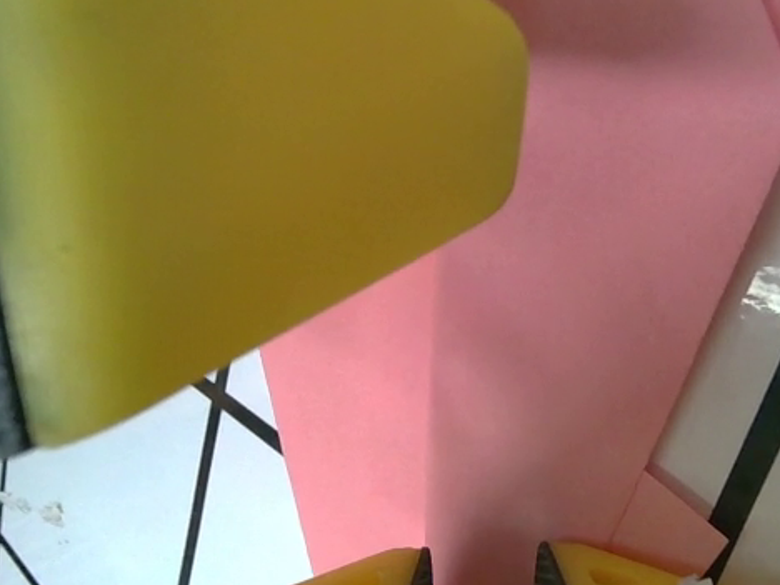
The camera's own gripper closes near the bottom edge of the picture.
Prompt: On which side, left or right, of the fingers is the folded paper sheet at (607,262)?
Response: right

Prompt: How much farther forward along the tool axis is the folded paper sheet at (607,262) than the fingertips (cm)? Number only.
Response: 1.5

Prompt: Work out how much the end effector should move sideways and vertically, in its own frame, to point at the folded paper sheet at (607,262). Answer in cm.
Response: right by 1.6 / up by 4.2

